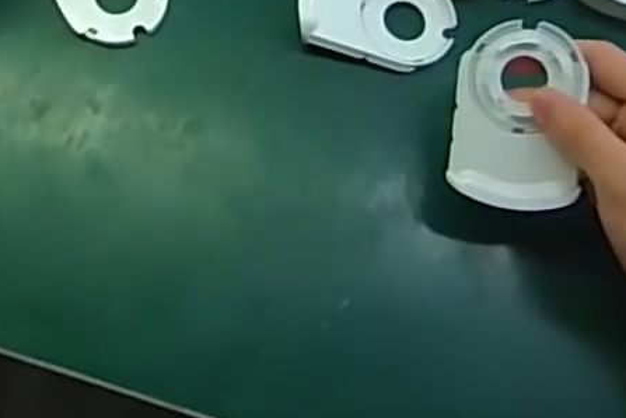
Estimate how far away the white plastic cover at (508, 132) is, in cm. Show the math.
Edge pixels: (517, 19), (517, 211)
Actual size: about 8.9 cm
Size in the image = 211 - 19 = 192 px
Focal length: about 840 px
Depth = focal length * actual size / size in the image = 840 * 8.9 / 192 = 38.9 cm
